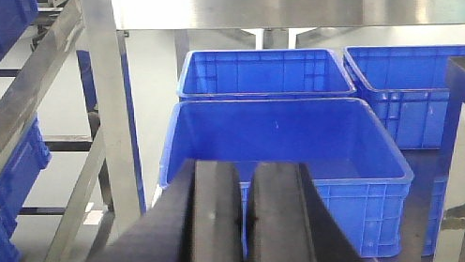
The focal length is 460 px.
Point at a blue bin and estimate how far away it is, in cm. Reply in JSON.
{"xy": [295, 73], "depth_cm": 134.3}
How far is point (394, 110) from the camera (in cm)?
113.0
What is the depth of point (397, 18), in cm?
56.6
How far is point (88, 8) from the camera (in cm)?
56.0
